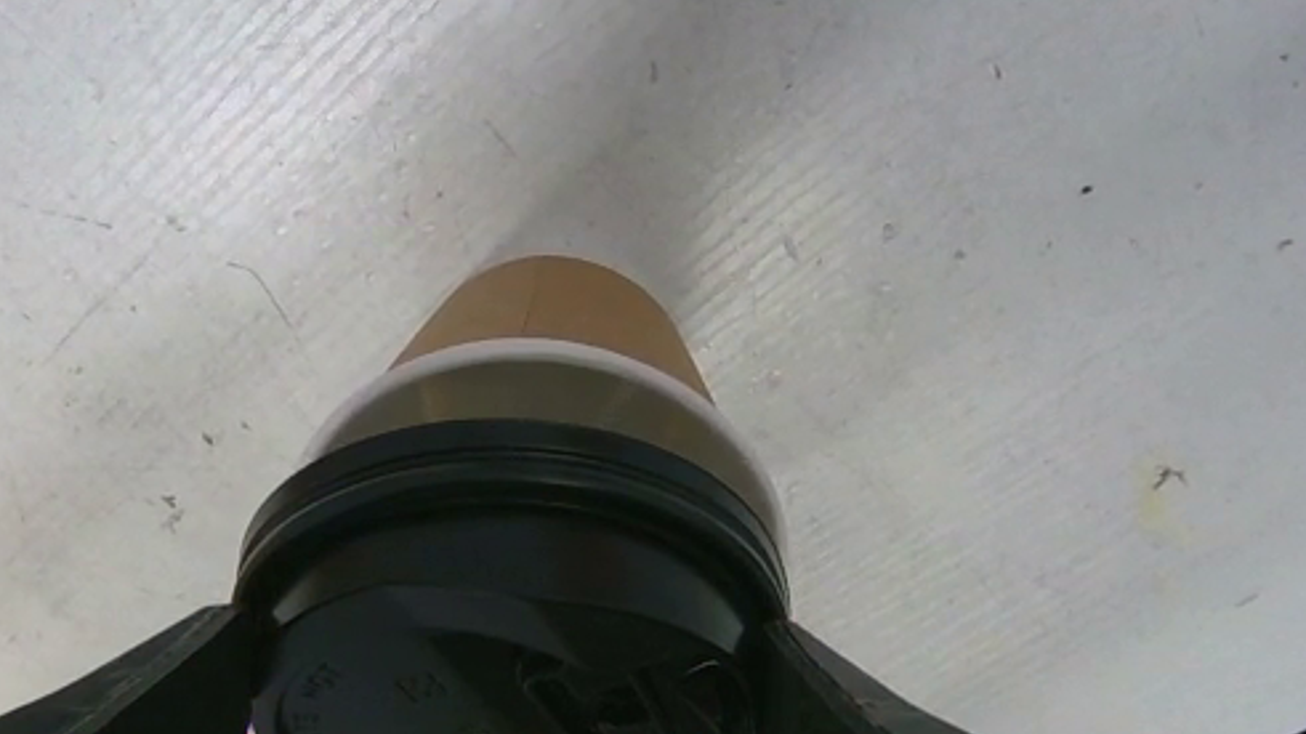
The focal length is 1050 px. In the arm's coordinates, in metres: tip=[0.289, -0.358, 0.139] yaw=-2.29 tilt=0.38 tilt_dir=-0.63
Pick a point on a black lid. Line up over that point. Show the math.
Black lid: at (509, 610)
Going straight down, the gripper lands at: (502, 634)
Gap right in the image ≈ 0.002 m
Gap up in the image ≈ 0.014 m
Image right, in the arm's axes = (cos(yaw), sin(yaw)) = (cos(-2.29), sin(-2.29)) = (-0.659, -0.752)
Image up, in the arm's axes = (-sin(yaw), cos(yaw)) = (0.752, -0.659)
Move = gap right · image right + gap up · image up = 0.002 · (-0.659, -0.752) + 0.014 · (0.752, -0.659) = (0.009, -0.011) m
New position = tip + move = (0.289, -0.358) + (0.009, -0.011) = (0.298, -0.369) m
Length of the move = √(0.009² + (-0.011)²) = 0.014 m
Lined up before the move (within 0.02 m)? 0.014 < 0.02, so yes
